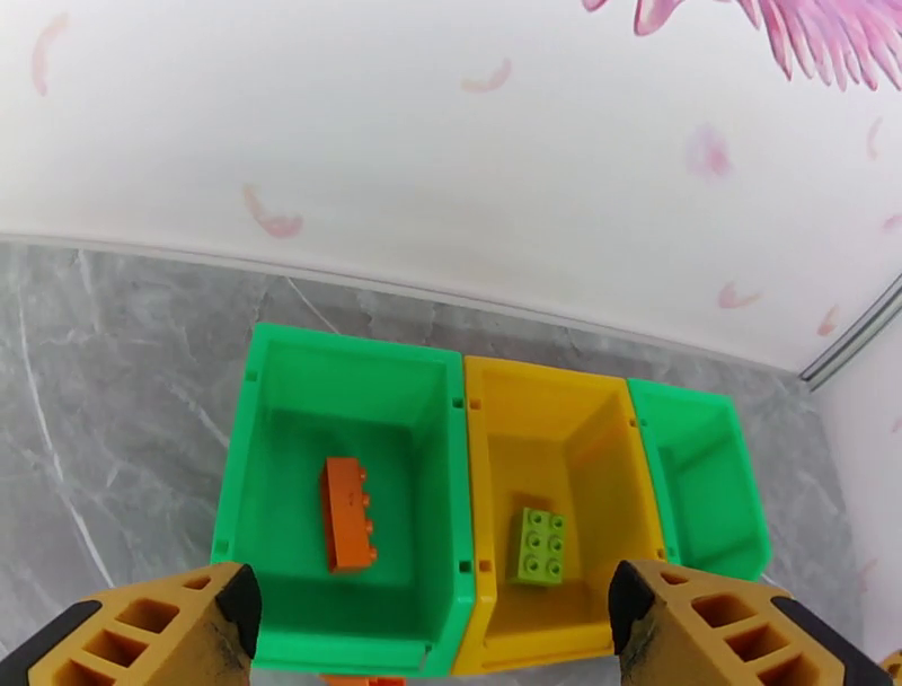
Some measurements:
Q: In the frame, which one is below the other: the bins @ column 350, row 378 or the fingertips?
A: The fingertips appear below the bins @ column 350, row 378 in the frame.
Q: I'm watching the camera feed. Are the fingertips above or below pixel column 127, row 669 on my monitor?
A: The fingertips appear above pixel column 127, row 669 in the picture.
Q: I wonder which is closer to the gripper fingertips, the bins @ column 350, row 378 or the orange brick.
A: It would be the orange brick.
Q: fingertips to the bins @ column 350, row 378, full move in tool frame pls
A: Move 5.3 cm left, 5.3 cm down and 18.2 cm forward.
